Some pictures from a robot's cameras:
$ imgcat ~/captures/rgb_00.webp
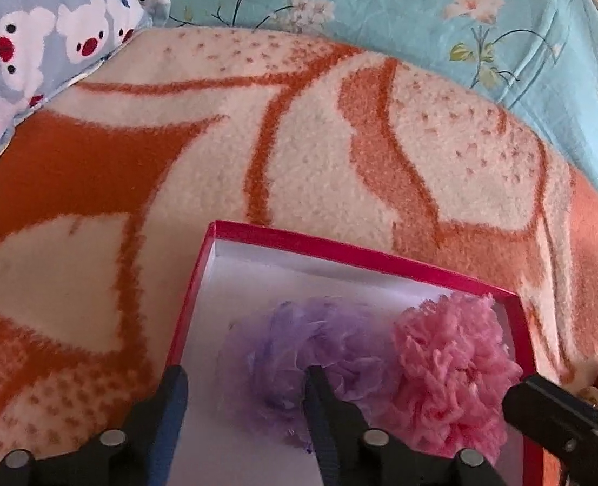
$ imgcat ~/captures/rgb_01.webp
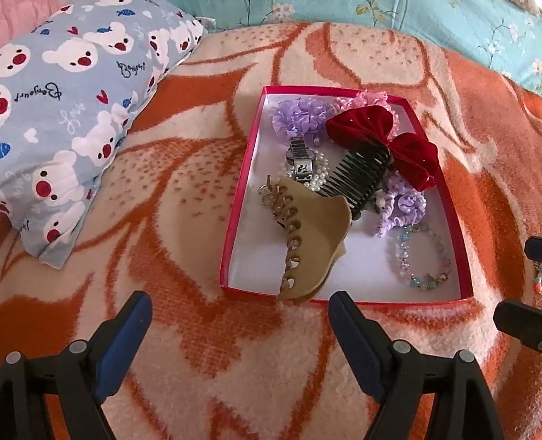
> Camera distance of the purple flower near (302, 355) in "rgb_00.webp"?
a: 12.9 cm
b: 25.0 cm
a: 12.9 cm
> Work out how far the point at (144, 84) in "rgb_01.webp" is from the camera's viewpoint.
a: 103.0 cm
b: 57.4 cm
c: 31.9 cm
c: 31.9 cm
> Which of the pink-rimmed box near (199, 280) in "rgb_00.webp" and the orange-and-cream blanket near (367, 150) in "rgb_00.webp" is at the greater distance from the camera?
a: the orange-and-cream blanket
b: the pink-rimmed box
a: the orange-and-cream blanket
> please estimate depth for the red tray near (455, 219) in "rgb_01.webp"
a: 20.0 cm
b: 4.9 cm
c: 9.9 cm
a: 20.0 cm
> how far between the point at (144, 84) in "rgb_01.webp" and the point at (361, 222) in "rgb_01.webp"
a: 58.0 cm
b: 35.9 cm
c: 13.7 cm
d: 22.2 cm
b: 35.9 cm
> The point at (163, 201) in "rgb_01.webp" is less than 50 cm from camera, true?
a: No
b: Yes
b: Yes
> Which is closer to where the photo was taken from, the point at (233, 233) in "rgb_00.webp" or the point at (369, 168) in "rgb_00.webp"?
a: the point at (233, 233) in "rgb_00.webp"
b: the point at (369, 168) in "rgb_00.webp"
a: the point at (233, 233) in "rgb_00.webp"
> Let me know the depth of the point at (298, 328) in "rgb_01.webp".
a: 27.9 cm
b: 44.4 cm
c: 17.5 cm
c: 17.5 cm
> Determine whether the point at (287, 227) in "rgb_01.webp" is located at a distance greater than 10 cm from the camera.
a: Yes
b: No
a: Yes
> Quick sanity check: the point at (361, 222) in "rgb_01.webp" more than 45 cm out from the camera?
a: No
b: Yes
a: No
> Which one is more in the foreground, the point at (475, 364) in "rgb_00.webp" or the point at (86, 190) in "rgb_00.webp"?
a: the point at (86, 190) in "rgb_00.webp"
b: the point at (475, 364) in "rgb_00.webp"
b: the point at (475, 364) in "rgb_00.webp"
